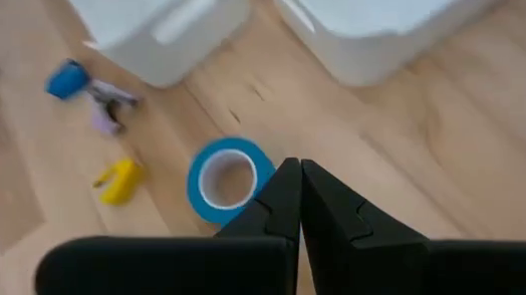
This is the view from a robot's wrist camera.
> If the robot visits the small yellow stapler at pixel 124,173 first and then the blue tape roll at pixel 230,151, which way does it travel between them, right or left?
right
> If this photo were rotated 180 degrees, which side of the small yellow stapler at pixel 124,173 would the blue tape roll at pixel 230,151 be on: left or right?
left
